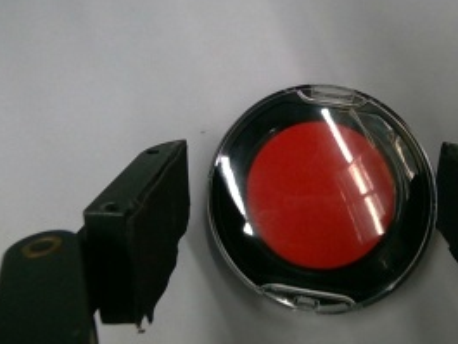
Operator: Tell me the width of the round black compact seen at x=322, y=196 in the real world. Measure in millimeters. Number only.
Robot: 61
